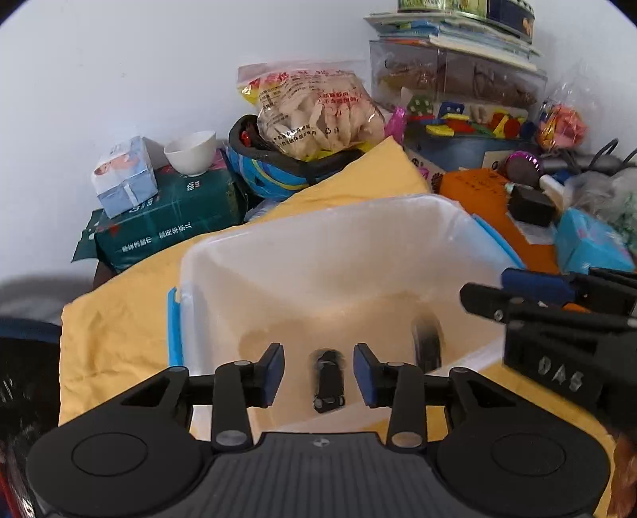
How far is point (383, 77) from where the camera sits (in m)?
0.522

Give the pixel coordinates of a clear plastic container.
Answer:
(319, 223)

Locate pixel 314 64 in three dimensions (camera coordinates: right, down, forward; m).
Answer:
(-0.007, -0.426, 0.503)

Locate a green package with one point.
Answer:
(167, 223)

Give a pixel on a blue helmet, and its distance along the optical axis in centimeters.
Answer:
(271, 175), 47.8 centimeters

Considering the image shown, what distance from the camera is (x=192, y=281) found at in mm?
214

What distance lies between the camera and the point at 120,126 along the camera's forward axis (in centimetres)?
43.0

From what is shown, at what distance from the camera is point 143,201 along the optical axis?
429 mm

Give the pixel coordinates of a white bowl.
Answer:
(191,152)

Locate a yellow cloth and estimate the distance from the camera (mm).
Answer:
[120, 319], 317 mm

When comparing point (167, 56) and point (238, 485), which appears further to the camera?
point (167, 56)

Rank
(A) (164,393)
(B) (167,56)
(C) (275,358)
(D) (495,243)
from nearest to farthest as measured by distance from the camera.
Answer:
1. (A) (164,393)
2. (C) (275,358)
3. (D) (495,243)
4. (B) (167,56)

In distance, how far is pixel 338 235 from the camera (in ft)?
0.928

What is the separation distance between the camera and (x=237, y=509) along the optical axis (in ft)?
0.124

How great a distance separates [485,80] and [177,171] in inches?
22.49

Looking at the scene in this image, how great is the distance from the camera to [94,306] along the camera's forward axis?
29.2 cm

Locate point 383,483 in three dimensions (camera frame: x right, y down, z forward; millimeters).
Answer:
(13, 40, 45)

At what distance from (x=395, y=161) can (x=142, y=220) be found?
41.1cm

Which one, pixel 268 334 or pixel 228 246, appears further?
pixel 268 334

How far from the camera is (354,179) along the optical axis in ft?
1.427

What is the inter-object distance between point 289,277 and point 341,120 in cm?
29.0

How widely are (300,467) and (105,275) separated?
0.519 m
